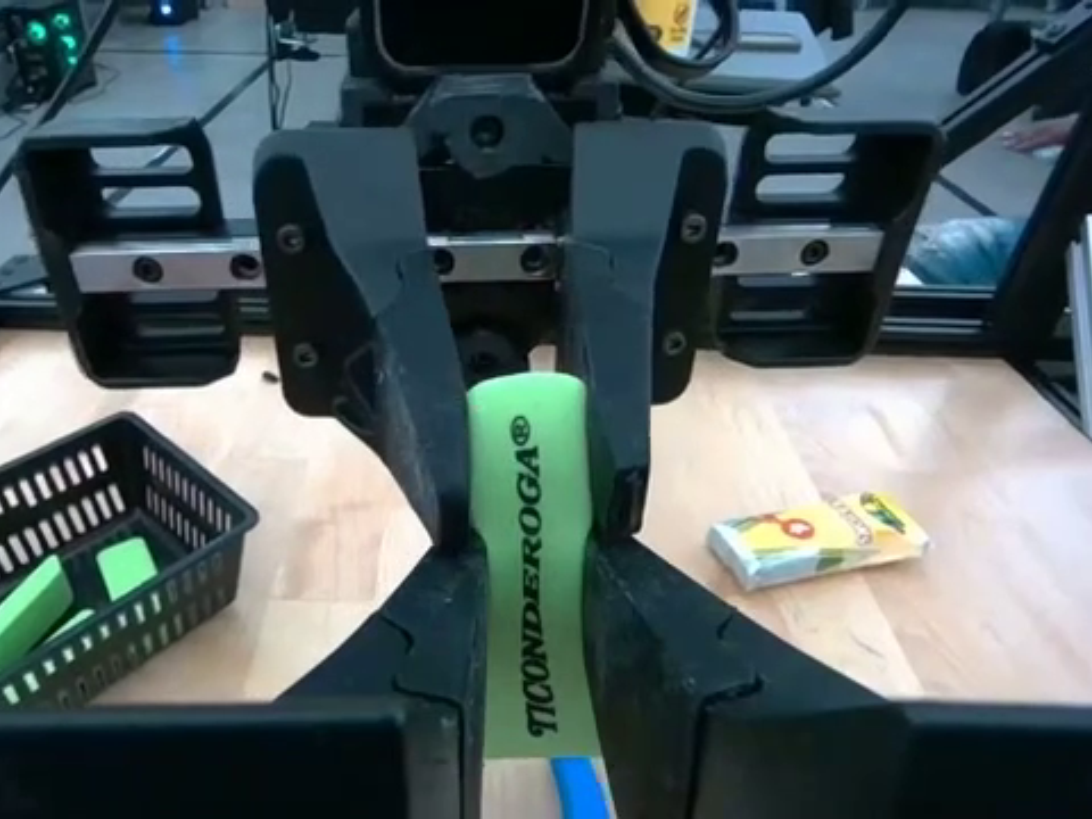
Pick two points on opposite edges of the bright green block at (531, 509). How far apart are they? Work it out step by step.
Physical size ≈ 5.3 cm
Edges: (526, 375), (542, 756)
Apparent size = √((542 − 526)² + (756 − 375)²) = 381 px
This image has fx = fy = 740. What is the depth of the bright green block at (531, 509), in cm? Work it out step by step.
Depth = focal length × physical size / apparent size = 740 × 5.3 / 381 = 10.3 cm
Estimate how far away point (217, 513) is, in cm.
31.8
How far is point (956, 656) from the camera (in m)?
0.316
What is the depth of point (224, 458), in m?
0.414
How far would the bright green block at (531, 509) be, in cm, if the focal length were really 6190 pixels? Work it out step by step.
Depth = focal length × physical size / apparent size = 6190 × 5.3 / 381 = 86.1 cm
